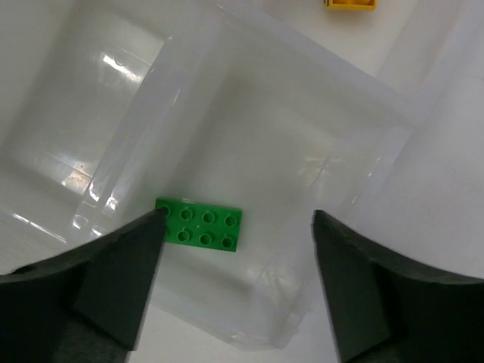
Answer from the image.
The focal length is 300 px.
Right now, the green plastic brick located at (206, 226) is 8 centimetres from the gripper tips.
